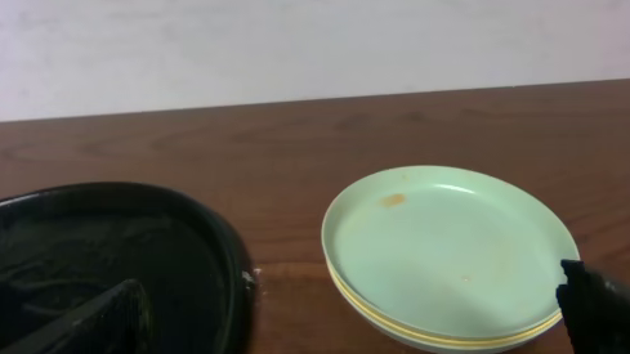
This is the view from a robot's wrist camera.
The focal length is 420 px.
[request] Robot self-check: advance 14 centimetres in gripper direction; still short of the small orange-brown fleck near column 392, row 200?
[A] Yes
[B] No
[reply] A
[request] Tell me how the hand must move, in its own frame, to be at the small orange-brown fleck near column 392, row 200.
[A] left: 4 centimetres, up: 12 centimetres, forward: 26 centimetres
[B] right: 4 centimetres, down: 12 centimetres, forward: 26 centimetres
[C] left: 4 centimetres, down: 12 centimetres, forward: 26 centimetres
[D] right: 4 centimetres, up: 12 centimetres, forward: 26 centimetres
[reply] B
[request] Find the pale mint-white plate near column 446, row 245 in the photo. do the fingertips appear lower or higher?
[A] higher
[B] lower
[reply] B
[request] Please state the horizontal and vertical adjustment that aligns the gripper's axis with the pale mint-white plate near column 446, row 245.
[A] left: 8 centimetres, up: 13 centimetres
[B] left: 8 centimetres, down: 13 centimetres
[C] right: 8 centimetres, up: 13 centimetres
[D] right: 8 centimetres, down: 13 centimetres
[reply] D
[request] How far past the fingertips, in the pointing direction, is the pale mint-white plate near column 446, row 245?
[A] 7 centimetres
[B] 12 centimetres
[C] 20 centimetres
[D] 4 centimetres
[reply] C
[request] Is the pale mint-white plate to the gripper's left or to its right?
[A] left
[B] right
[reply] B
